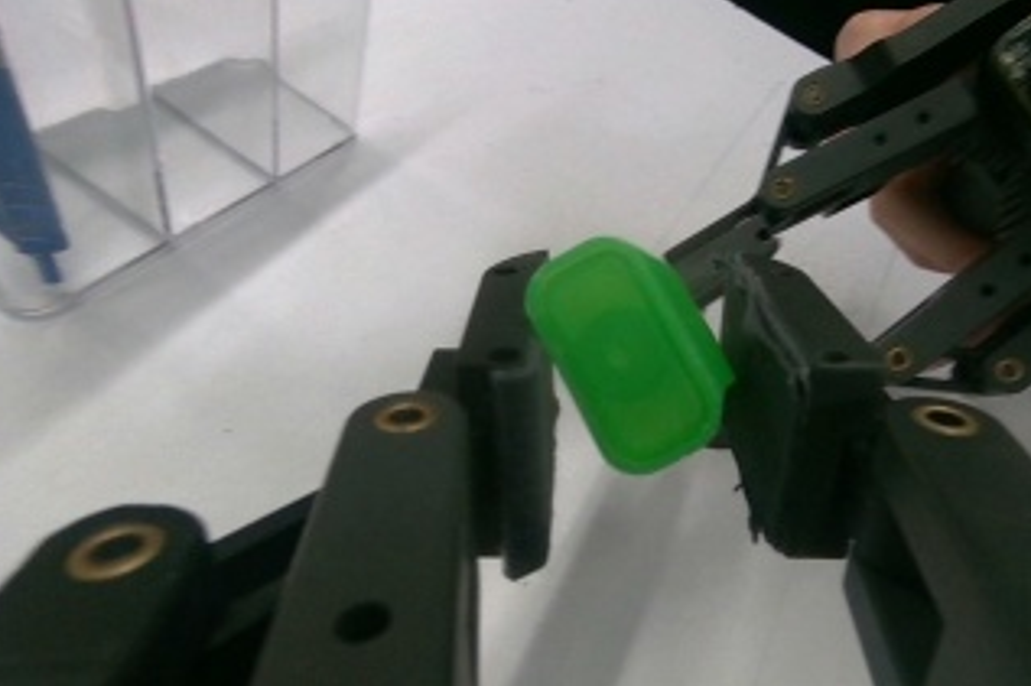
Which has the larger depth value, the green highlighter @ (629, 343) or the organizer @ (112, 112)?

the organizer

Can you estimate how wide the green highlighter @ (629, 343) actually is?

around 20 millimetres

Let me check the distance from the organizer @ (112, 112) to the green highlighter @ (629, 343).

around 149 millimetres

